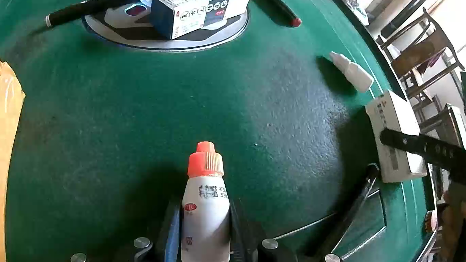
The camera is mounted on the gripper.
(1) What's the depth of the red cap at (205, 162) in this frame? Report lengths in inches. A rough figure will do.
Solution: 5 inches.
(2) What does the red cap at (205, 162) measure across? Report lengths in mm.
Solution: 19 millimetres.
